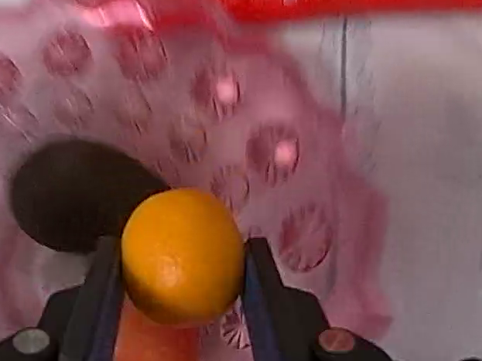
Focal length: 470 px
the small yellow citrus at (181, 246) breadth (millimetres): 28
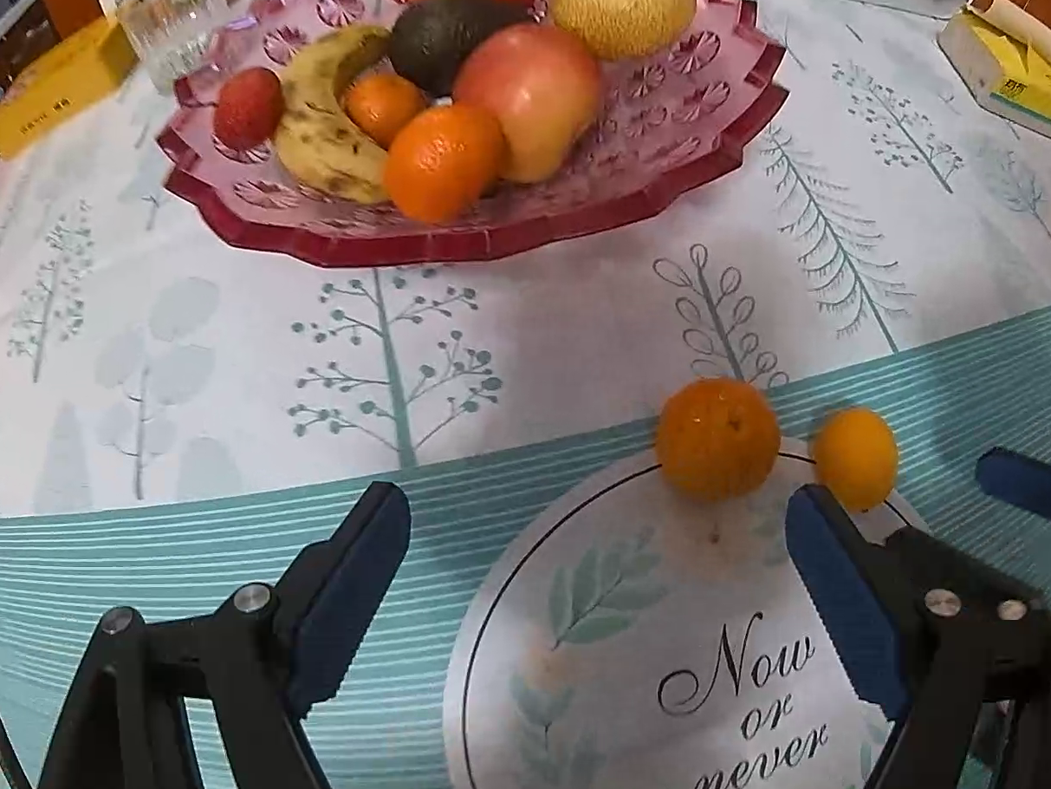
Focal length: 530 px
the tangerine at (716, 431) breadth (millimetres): 40
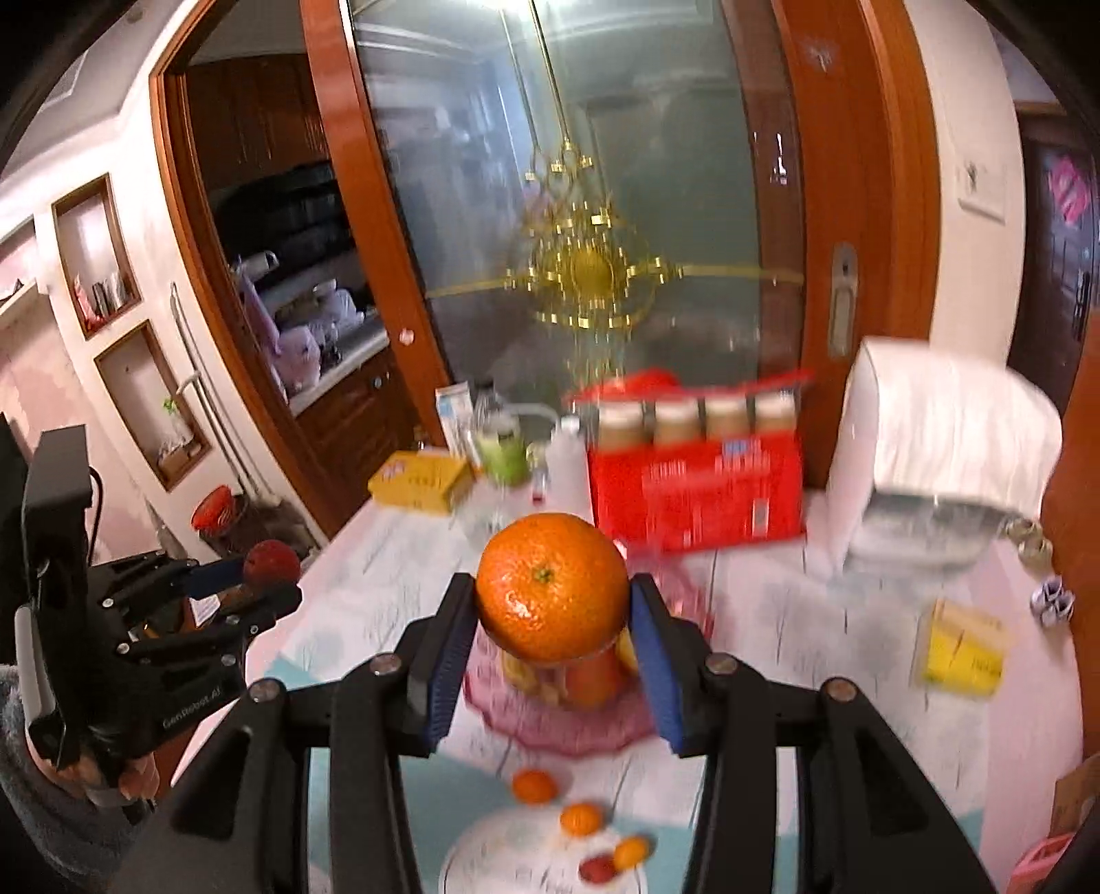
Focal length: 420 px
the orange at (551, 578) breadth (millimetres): 40
